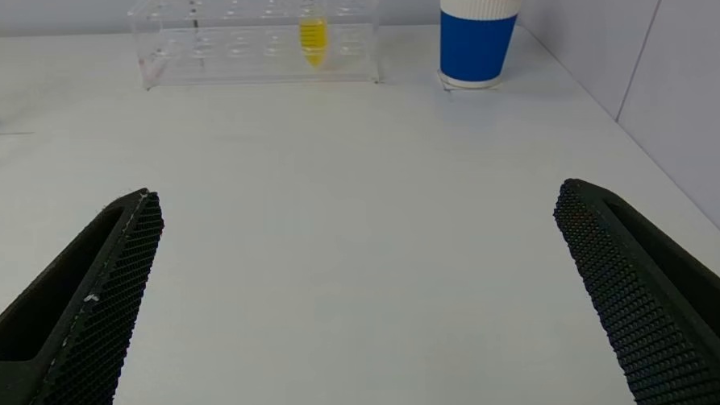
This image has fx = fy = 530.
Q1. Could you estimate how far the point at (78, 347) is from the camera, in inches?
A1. 3.0 in

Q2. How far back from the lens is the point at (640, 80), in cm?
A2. 43.2 cm

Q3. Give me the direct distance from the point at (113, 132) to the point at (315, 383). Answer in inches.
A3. 12.2 in

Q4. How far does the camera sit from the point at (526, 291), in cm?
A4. 29.6 cm

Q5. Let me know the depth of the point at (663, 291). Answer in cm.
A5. 8.8 cm

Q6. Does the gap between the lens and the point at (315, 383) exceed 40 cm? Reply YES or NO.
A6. NO

